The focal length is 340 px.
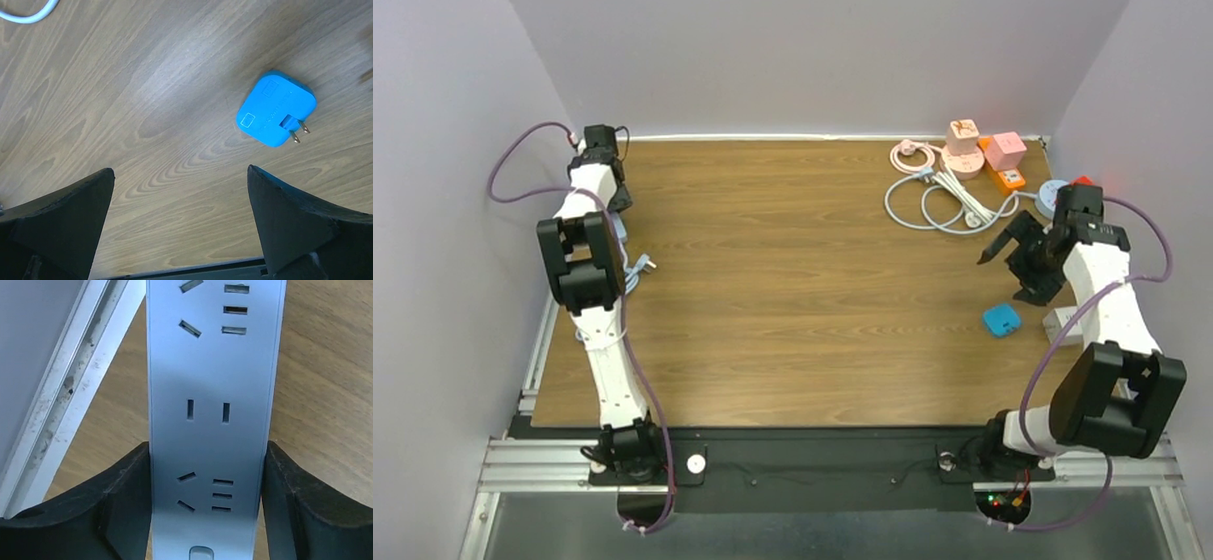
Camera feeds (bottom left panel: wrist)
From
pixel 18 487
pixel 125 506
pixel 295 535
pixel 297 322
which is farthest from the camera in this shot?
pixel 18 487

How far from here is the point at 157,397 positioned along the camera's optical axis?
120 mm

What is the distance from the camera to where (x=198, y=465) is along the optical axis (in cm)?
12.6

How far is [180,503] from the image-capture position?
0.442 ft

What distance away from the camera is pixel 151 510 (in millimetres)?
136

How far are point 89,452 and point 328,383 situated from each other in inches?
4.93

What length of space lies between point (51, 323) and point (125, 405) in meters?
0.067

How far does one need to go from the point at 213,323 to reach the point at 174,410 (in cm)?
3.4

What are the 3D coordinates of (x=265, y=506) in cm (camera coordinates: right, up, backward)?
(3.1, -3.4, -12.8)

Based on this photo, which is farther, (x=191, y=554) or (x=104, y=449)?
(x=104, y=449)

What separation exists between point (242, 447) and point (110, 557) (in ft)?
0.187

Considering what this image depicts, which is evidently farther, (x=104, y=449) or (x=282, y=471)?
(x=104, y=449)

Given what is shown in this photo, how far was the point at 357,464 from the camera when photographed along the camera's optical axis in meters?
0.145

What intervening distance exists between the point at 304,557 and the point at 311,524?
1.1 centimetres

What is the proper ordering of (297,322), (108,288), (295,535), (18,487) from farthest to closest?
(18,487) > (108,288) > (297,322) > (295,535)

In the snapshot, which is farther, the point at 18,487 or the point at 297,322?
the point at 18,487

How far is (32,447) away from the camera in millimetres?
210

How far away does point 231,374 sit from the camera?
112 millimetres

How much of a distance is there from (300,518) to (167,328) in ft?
0.235

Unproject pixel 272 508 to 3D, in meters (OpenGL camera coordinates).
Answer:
(0.029, -0.030, -0.111)

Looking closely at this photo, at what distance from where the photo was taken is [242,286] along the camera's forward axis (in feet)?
0.331

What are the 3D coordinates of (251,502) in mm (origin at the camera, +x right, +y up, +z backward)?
(25, -32, -128)

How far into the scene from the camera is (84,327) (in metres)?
0.177
